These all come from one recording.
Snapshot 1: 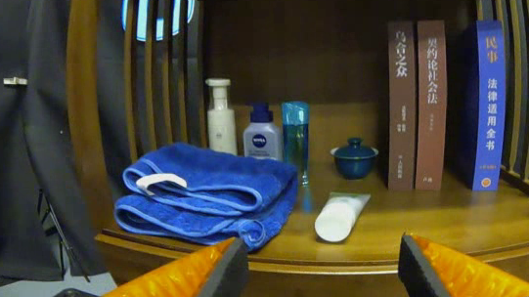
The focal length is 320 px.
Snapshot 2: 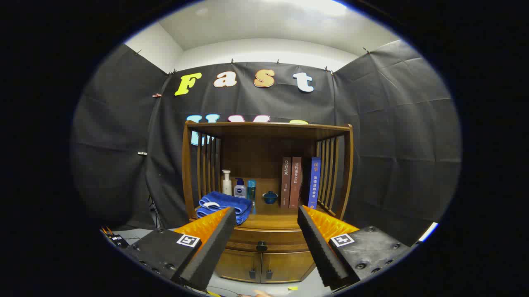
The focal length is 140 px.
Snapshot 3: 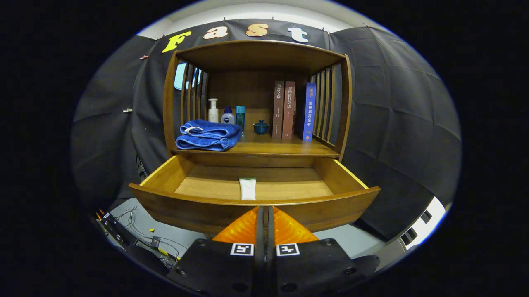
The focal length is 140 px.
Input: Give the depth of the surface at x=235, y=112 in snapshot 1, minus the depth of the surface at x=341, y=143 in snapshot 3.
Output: 25.4 centimeters
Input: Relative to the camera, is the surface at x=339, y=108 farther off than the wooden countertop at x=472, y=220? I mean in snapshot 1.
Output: yes
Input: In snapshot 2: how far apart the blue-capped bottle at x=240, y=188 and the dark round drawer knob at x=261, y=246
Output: around 34.8 centimeters
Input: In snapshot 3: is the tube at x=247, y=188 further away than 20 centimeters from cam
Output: yes
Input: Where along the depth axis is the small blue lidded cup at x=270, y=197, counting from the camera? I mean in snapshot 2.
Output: around 59.8 centimeters
